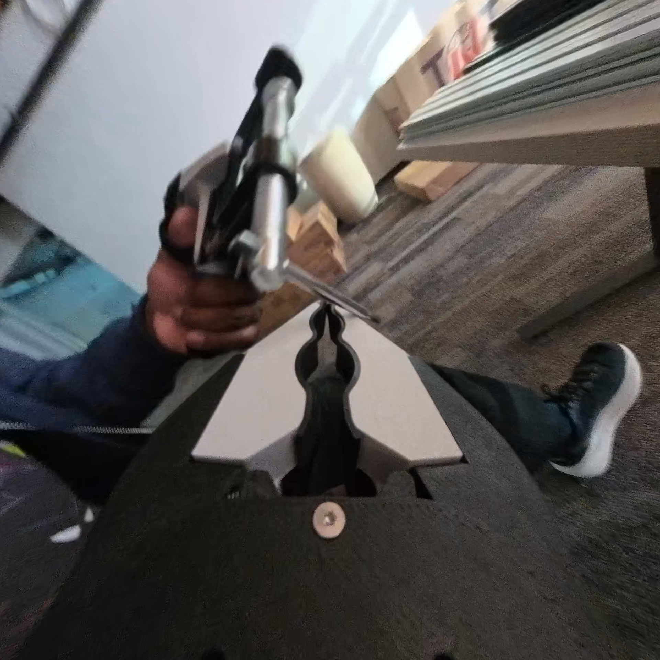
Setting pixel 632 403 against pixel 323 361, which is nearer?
pixel 632 403

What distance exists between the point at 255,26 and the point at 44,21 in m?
1.753

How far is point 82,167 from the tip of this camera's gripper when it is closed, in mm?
4159

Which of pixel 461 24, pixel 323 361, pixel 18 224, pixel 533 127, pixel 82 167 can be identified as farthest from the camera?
pixel 18 224

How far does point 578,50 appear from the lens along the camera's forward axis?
241 millimetres

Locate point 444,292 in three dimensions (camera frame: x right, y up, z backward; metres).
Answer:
(0.548, 0.181, -1.319)

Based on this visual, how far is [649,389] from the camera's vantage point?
2.064 feet

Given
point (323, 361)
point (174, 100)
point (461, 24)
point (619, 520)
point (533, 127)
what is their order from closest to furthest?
point (533, 127) → point (619, 520) → point (323, 361) → point (461, 24) → point (174, 100)

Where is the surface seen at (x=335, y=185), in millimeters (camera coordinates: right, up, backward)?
(51, 1391, -2665)

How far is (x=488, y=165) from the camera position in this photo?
185.4 cm

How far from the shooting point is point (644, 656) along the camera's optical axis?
435 mm

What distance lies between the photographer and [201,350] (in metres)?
0.227

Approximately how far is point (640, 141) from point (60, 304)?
19.476 ft

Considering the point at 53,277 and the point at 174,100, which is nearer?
the point at 174,100

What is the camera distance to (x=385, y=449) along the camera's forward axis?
0.067 m

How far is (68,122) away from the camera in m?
2.718

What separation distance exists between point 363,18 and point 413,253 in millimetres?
2544

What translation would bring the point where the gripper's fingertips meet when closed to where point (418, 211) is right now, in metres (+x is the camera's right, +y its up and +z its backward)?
(0.681, 0.894, -1.972)

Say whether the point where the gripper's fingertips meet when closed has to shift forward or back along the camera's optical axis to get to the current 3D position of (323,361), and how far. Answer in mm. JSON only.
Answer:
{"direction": "forward", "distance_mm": 1466}

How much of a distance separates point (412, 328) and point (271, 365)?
4.195 ft

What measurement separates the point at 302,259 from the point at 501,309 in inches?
63.38

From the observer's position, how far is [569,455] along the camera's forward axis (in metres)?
0.577

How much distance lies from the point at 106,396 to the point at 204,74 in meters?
3.582

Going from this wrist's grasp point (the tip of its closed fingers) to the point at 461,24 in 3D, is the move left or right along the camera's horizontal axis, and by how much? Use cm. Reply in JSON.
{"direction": "right", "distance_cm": 100.7}

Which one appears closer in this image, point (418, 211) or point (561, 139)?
point (561, 139)

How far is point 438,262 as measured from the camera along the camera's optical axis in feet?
4.952

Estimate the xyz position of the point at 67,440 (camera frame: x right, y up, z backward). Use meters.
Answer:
(-0.247, -0.104, -0.260)
